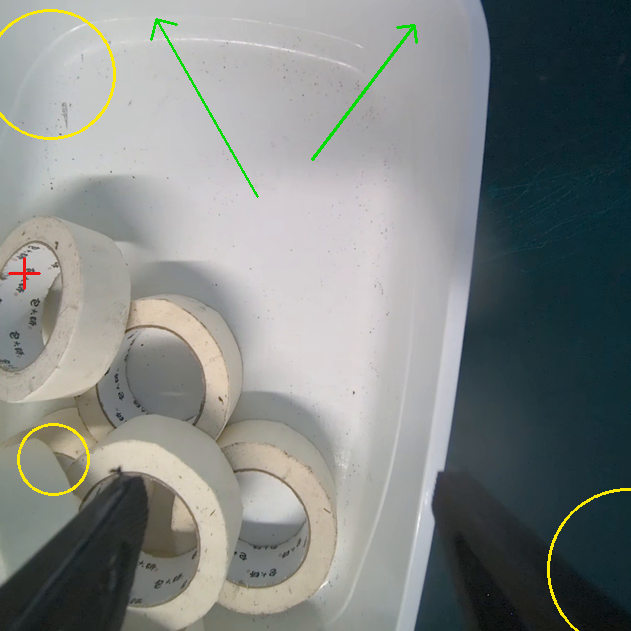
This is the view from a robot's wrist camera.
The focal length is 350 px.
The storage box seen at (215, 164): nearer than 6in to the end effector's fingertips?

no

